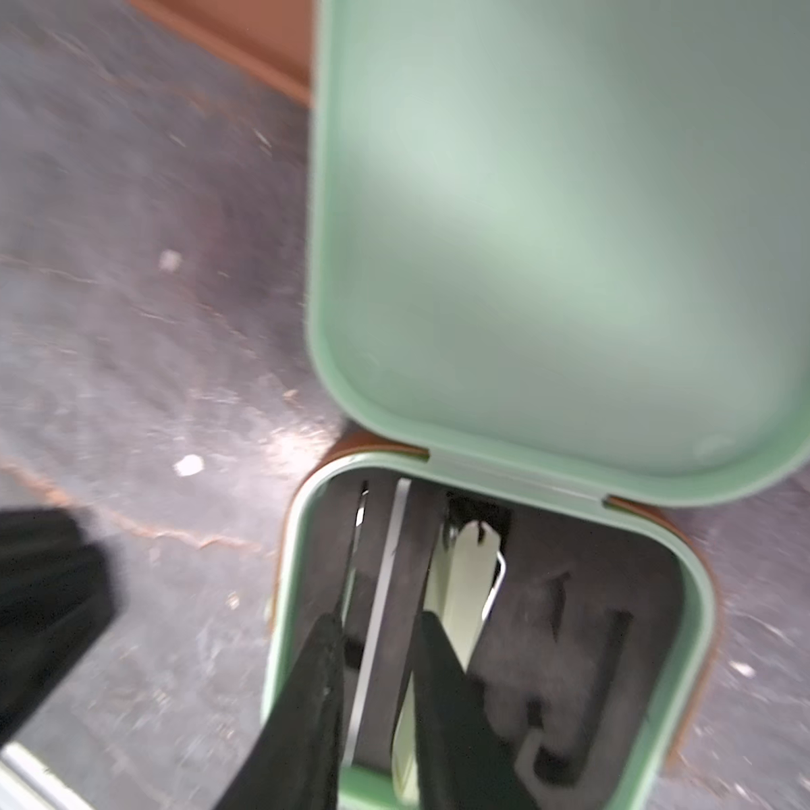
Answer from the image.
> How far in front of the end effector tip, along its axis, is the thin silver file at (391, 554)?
around 3.9 cm
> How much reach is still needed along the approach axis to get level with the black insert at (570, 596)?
around 2.9 cm
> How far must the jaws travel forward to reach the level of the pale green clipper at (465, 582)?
around 2.8 cm
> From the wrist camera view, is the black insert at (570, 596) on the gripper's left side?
no
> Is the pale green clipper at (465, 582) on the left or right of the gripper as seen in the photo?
right
